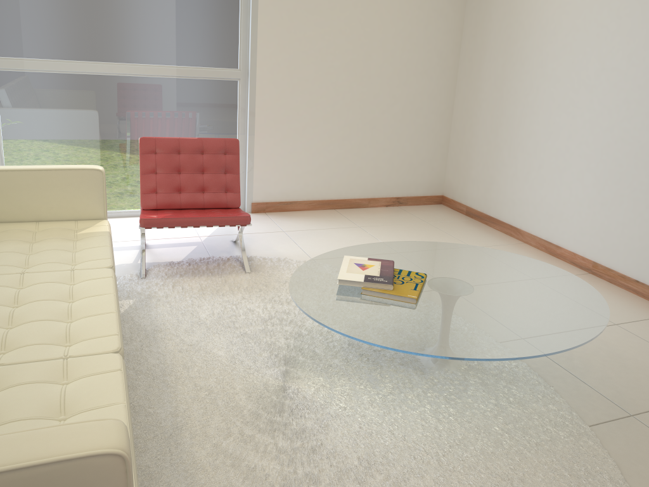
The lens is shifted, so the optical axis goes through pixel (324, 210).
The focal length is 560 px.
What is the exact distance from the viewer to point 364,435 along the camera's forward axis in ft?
7.21

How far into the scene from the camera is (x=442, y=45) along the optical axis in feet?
17.8

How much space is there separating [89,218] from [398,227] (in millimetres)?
2688

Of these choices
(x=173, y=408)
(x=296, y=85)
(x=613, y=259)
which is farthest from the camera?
(x=296, y=85)

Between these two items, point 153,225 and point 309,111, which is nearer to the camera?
point 153,225

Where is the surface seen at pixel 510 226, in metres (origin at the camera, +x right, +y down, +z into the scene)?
(1.64, 0.14, 4.94)

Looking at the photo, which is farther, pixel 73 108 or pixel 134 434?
pixel 73 108

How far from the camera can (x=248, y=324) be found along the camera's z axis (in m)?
3.03

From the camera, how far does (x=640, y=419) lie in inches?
95.8

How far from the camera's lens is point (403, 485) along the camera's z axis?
6.42ft

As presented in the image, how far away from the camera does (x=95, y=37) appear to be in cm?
436

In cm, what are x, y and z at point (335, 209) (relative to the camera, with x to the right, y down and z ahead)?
(11, -1, 545)

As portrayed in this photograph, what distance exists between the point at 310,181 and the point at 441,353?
3369mm

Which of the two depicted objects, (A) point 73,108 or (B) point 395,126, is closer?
(A) point 73,108

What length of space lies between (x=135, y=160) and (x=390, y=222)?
7.52 feet

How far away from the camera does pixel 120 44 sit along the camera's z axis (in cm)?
443

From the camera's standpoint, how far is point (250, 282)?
360cm

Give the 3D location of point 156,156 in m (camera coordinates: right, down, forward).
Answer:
(-1.17, -0.38, 3.91)

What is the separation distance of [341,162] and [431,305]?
3041 mm

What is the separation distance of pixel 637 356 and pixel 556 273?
62cm

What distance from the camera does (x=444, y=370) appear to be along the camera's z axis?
2.70 meters

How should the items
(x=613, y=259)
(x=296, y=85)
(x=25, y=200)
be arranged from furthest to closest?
(x=296, y=85) → (x=613, y=259) → (x=25, y=200)

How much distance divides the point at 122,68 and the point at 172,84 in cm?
40
